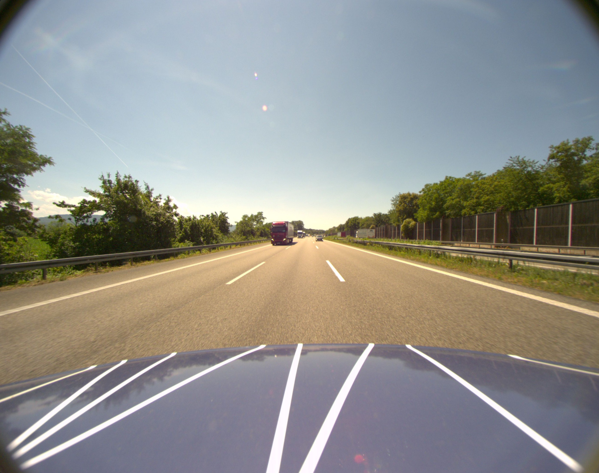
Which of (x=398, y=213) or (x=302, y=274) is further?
(x=398, y=213)

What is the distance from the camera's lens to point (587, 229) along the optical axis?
2078 centimetres

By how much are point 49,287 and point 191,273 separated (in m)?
4.50

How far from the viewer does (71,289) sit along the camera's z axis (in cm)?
714

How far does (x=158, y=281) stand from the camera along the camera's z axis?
26.9ft

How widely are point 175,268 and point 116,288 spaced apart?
459 cm

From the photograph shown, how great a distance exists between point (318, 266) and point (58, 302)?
365 inches

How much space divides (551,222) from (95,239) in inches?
1721

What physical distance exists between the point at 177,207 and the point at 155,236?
14.3ft

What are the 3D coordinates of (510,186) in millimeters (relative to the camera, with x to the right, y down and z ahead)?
(33080, -8165, 33177)

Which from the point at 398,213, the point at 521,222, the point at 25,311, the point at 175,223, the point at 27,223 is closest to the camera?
the point at 25,311

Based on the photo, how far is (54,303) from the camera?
5.57 metres

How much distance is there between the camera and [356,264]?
38.1 ft

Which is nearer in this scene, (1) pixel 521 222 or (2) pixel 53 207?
(2) pixel 53 207

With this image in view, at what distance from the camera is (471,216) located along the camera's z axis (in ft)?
119

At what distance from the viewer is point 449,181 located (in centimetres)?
4326

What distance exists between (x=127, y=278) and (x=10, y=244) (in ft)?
21.6

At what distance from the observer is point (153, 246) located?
54.7ft

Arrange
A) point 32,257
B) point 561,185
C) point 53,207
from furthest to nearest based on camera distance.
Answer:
point 561,185
point 53,207
point 32,257

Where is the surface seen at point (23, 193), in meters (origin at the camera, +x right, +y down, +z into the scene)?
(-12.04, -1.95, 9.13)

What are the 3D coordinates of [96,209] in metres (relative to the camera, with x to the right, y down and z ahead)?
(-12.70, -1.83, 13.09)

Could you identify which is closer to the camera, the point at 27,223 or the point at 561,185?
the point at 27,223

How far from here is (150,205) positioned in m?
16.3
